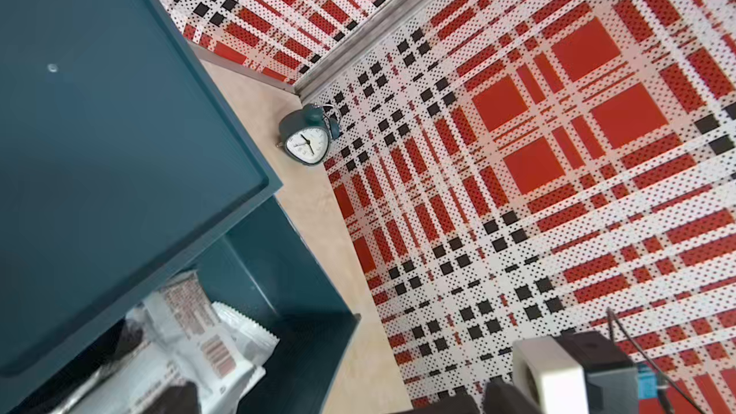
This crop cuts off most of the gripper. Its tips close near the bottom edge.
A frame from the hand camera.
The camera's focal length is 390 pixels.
Check: the top drawer at (10, 119) lies to the left of the end effector?
1: No 2: Yes
-> 2
What's the depth to the top drawer at (10, 119)?
1: 229 mm 2: 150 mm
-> 2
